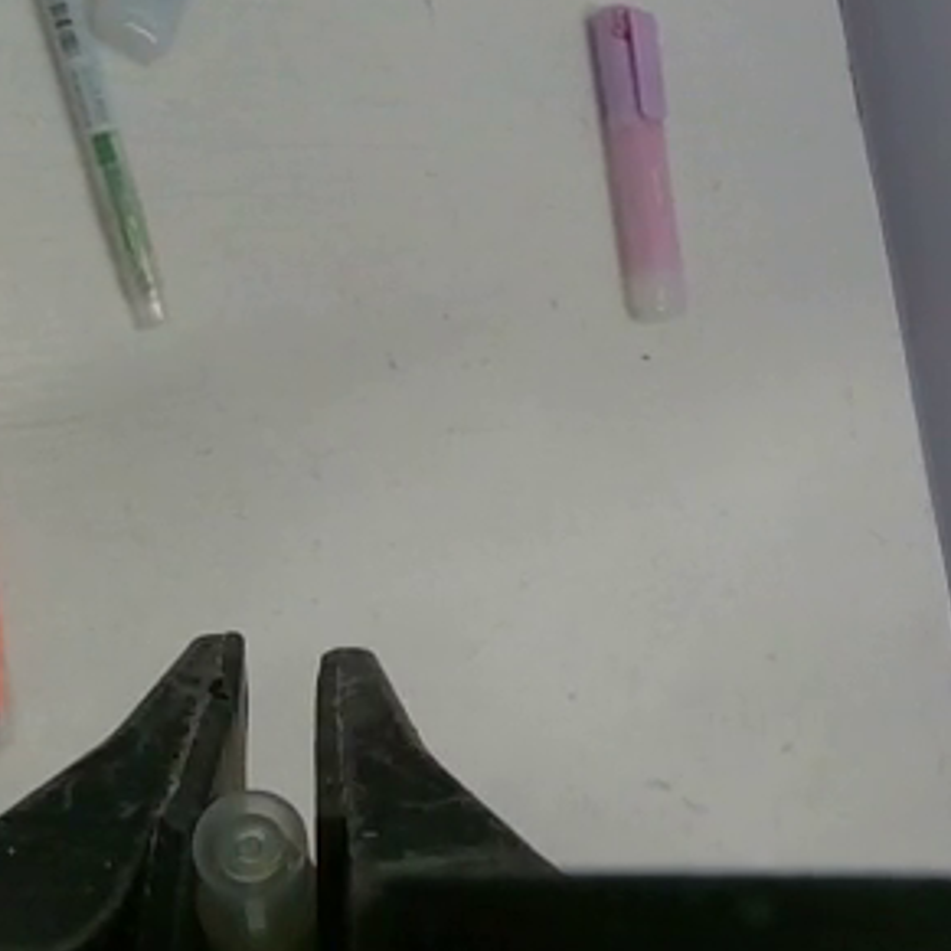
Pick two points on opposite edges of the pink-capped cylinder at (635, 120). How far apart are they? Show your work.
True span ≈ 11.5 cm
Edges: (621, 9), (661, 317)
Span in pixels = √((661 − 621)² + (317 − 9)²) = 311 px
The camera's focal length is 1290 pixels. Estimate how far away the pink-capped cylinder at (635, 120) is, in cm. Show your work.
Depth = focal length × true span ÷ span in pixels = 1290 × 11.5 ÷ 311 = 47.7 cm
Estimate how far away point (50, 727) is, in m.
0.335
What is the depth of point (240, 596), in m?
0.373
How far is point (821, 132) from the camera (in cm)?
57.6
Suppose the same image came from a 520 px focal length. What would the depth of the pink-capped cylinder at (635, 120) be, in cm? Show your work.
Depth = focal length × true span ÷ span in pixels = 520 × 11.5 ÷ 311 = 19.2 cm
